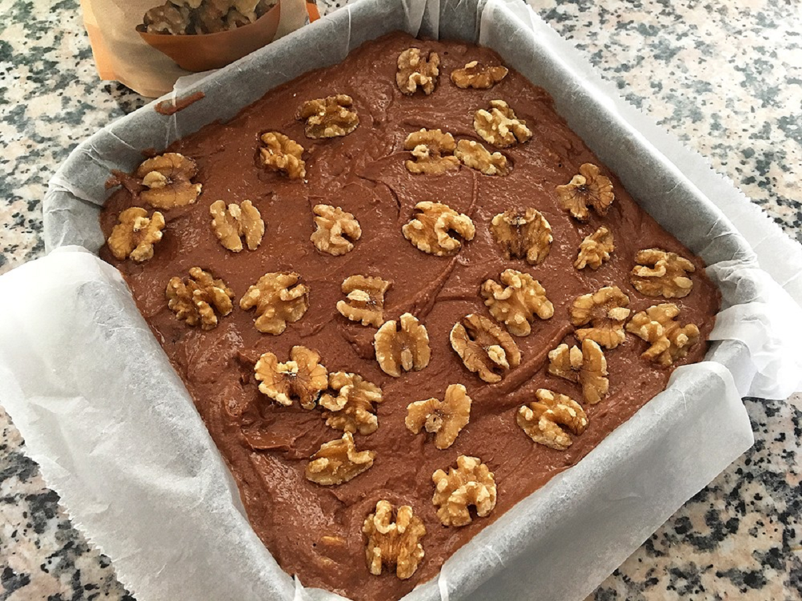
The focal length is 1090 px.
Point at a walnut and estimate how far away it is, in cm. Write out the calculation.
Pixel: (393, 540)
Edges: (387, 501), (402, 579)
Span in the image = √((402 − 387)² + (579 − 501)²) = 79 px
Actual span ≈ 2.8 cm
Distance from the camera = focal length × actual span / span in the image = 1090 × 2.8 / 79 = 38.6 cm
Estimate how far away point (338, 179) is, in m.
0.469
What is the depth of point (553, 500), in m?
0.374
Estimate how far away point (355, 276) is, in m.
0.440
